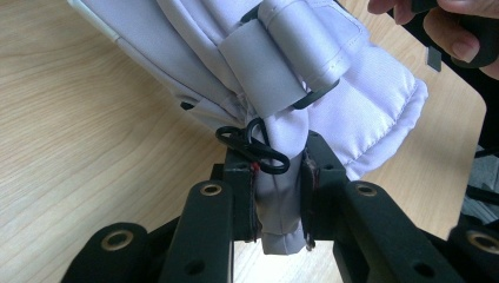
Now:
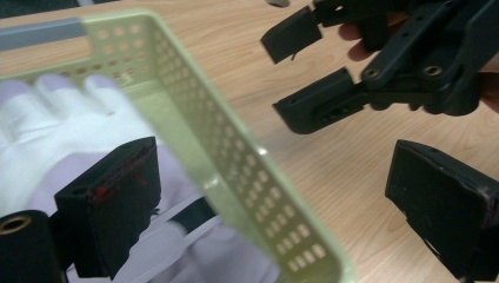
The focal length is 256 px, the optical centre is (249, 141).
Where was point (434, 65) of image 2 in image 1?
moved
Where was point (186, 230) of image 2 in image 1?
out of view
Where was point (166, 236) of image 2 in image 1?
out of view
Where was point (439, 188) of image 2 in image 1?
on the gripper
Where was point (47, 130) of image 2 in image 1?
out of view
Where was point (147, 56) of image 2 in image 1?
out of view
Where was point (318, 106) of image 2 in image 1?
moved
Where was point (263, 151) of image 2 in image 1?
out of view
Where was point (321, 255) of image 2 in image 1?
out of view
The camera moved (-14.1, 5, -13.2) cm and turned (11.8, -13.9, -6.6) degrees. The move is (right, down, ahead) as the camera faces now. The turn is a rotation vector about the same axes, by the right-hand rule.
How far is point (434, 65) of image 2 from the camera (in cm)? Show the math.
Same point in image 1: it moved, so can't triangulate
Depth ≈ 9.9 cm
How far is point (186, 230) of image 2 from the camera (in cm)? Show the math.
Same point in image 1: out of view, so can't triangulate
Depth ≈ 15.3 cm
